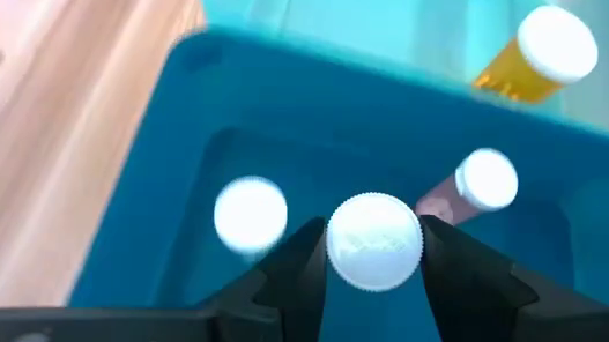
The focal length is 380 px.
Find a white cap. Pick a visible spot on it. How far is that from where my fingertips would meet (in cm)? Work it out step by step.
Where the fingertips would meet: pixel (371, 233), depth ≈ 11.0 cm
White cap: pixel (372, 232), depth ≈ 9.3 cm
Forward = object depth − fingertip depth = 9.3 − 11.0 = -1.7 cm
Right of the fingertips ≈ -0.1 cm
Down from the fingertips ≈ -0.3 cm
Total distance = √(forward² + right² + down²) = √((-1.7)² + (-0.1)² + (-0.3)²) = 1.7 cm
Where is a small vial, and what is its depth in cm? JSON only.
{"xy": [477, 191], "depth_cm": 15.7}
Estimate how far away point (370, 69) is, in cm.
16.5
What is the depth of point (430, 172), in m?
0.23
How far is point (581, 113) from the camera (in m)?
0.28
